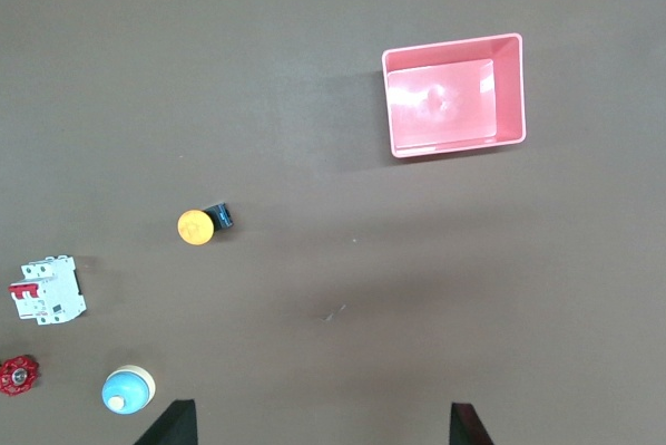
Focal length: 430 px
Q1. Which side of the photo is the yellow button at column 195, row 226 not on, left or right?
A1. Right

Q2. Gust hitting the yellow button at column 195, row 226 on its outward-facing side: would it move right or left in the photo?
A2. Right

